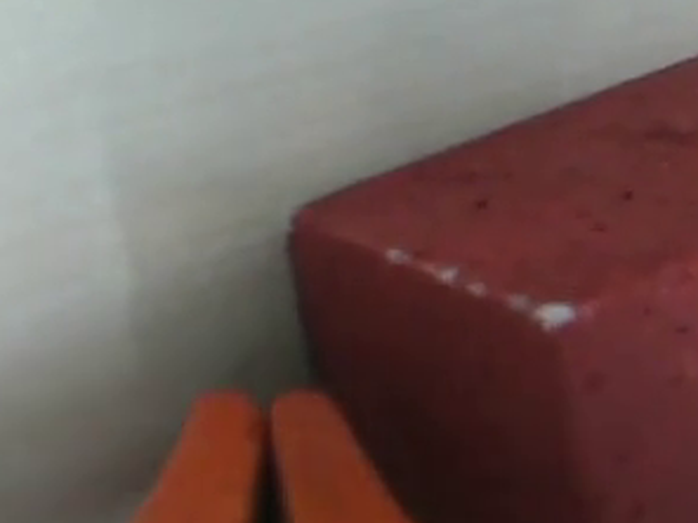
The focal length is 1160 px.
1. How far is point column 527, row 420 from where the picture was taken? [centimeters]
10.0 centimetres
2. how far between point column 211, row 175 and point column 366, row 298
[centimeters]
2.5 centimetres
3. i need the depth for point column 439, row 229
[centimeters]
11.6 centimetres
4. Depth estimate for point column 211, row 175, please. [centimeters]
13.0 centimetres
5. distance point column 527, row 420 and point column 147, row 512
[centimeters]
3.2 centimetres
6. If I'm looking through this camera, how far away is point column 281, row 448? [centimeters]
10.2 centimetres
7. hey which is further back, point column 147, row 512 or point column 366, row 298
point column 366, row 298
